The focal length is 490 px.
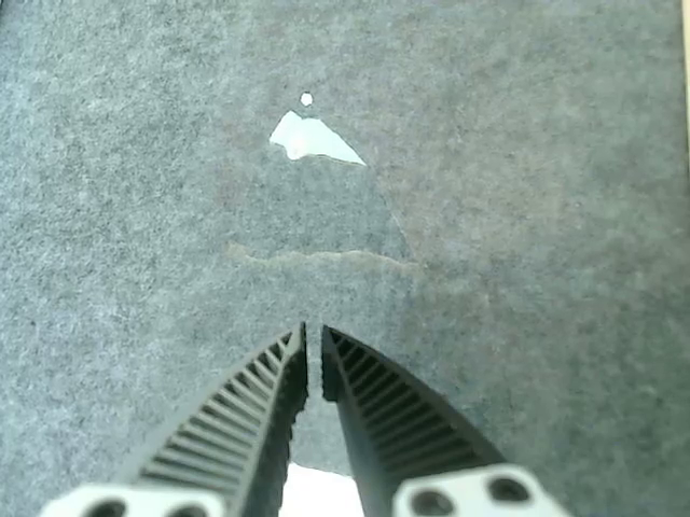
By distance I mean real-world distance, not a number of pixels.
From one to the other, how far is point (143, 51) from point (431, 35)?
13.5 cm

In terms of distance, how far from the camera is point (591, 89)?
16.7 centimetres

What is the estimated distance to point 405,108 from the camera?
18.5cm

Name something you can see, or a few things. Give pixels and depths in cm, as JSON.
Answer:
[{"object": "small white paper scrap", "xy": [313, 138], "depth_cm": 19.2}]

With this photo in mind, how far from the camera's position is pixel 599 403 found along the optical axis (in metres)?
0.14

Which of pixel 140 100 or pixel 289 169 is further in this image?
pixel 140 100

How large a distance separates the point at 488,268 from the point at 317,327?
0.06 m

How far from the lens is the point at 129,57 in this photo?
0.23 metres

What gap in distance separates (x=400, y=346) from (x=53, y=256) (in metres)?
0.16

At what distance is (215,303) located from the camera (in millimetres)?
187

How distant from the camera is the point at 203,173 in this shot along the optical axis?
0.20 m

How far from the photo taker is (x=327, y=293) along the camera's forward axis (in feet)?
0.58

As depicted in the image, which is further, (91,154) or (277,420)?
(91,154)

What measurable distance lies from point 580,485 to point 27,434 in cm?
20.3

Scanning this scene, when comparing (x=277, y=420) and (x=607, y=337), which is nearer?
(x=277, y=420)

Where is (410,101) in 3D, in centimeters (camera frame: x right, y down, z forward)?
(2.5, -5.9, 18.5)

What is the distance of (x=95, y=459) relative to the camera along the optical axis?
7.27 inches

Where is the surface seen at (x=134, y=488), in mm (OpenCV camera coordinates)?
(-33, 36, 77)
